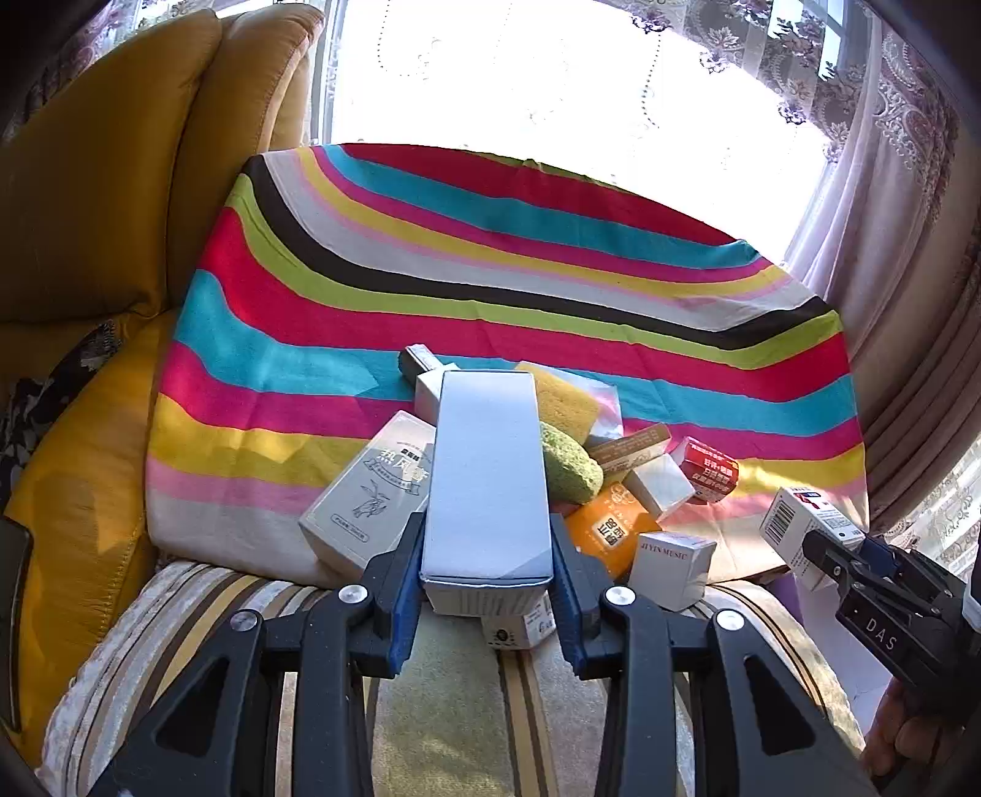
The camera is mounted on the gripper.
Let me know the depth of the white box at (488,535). approximately 0.101 m
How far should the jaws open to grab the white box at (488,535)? approximately 0.034 m
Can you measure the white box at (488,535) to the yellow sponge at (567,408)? approximately 0.152 m
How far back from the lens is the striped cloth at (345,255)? approximately 0.408 m
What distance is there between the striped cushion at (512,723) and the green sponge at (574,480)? approximately 0.130 m
